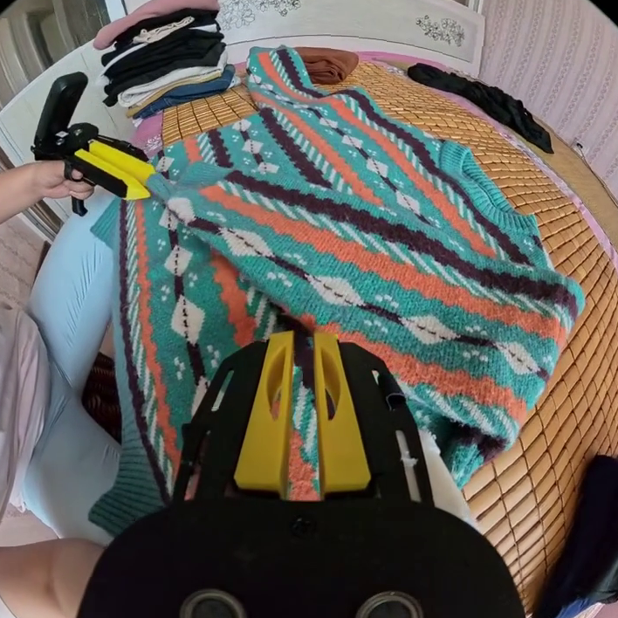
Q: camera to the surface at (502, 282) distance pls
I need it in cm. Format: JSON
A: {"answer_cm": 22.6}
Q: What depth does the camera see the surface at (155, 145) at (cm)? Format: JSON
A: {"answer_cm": 42.2}
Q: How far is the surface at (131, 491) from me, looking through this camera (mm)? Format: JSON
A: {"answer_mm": 179}
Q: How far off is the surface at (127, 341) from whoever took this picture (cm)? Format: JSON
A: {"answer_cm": 22.5}
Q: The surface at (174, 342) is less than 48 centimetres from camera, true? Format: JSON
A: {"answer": true}
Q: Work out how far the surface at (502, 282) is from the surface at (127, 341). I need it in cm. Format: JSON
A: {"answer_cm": 42.5}
